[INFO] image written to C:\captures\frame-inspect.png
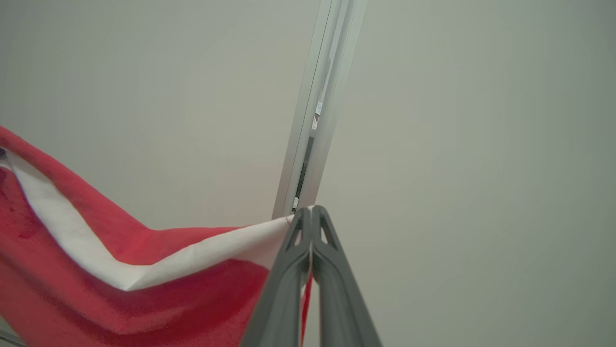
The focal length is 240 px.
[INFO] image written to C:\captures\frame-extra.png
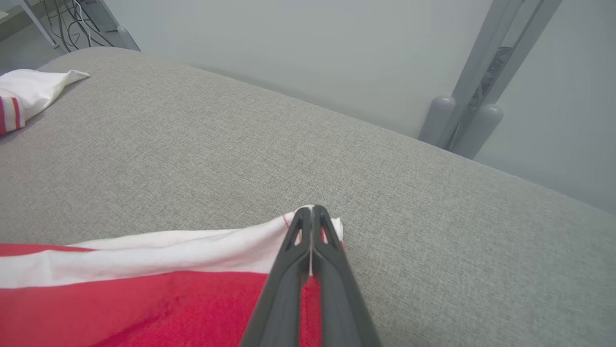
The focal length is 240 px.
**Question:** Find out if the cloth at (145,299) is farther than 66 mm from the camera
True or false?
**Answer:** True.

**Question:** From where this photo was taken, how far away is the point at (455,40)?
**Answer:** 345 mm.

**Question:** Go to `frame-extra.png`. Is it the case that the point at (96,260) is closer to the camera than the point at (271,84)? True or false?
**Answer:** True.

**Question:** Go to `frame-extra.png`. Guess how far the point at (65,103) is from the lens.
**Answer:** 284 mm.

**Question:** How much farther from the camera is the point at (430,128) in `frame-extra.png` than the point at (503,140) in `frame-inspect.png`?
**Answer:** 66 mm.

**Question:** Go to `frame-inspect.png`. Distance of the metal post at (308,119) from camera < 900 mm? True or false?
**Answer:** True.

